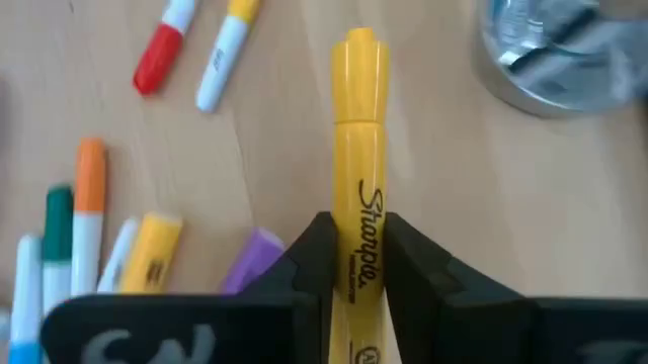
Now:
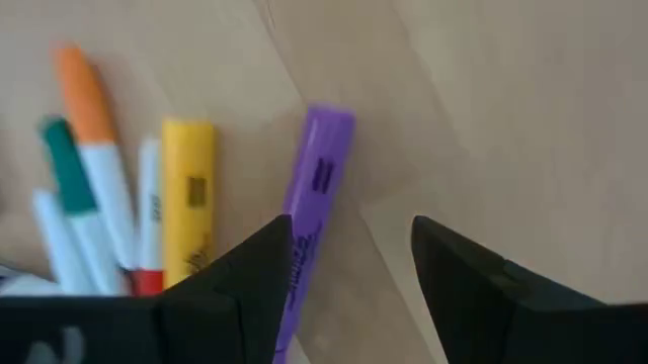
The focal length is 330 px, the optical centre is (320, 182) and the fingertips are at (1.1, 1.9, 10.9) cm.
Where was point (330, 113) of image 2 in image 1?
[266, 242]
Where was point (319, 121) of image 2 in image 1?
[257, 244]
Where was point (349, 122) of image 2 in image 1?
[276, 251]
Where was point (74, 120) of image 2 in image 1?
[77, 192]
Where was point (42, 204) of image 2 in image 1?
[22, 246]
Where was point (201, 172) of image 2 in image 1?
[163, 257]
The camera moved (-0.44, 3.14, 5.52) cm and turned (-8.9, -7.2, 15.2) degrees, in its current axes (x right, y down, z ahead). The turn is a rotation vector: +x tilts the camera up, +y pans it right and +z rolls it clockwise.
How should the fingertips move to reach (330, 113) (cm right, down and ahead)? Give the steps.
Same point in image 1: (266, 242)
Lens distortion: small
Without the rotation = (266, 242) rotated by (8.9, 7.2, -15.2) degrees = (319, 197)
Disparity in y = 197 - 113 = 84 px
Pixels from centre = 197 - 182 = 15 px
Depth = (focal length * move down - pixels from centre * move ahead) / disparity = (330 * 3.14 - 15 * 5.52) / 84 = (1036.2 - 82.8) / 84 = 953.4 / 84 = 11.3 cm
Right of the camera = (x - centre x) * depth / focal length = (330 - 320) * 11.3 / 330 = 0.3 cm
Down from the camera = (y - centre y) * depth / focal length = (113 - 182) * 11.3 / 330 = -2.4 cm
From the fingertips = (right, down, depth) - fingertips = (0.3, -2.4, 11.3) - (1.1, 1.9, 10.9) = (-0.8, -4.3, 0.4) cm
If I closed now, would that point be between the fingertips? no
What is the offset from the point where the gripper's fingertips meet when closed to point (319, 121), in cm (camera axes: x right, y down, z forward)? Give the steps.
Same point in image 1: (257, 244)
Lens distortion: small
Without the rotation = (257, 244) rotated by (8.9, 7.2, -15.2) degrees = (311, 201)
Disparity in y = 201 - 121 = 80 px
Pixels from centre = 201 - 182 = 19 px
Depth = (focal length * move down - pixels from centre * move ahead) / disparity = (330 * 3.14 - 19 * 5.52) / 80 = (1036.2 - 104.88) / 80 = 931.32 / 80 = 11.6 cm
Right of the camera = (x - centre x) * depth / focal length = (319 - 320) * 11.6 / 330 = 0.0 cm
Down from the camera = (y - centre y) * depth / focal length = (121 - 182) * 11.6 / 330 = -2.1 cm
From the fingertips = (right, down, depth) - fingertips = (0.0, -2.1, 11.6) - (1.1, 1.9, 10.9) = (-1.1, -4.0, 0.7) cm
If I closed now, would that point be between the fingertips? no
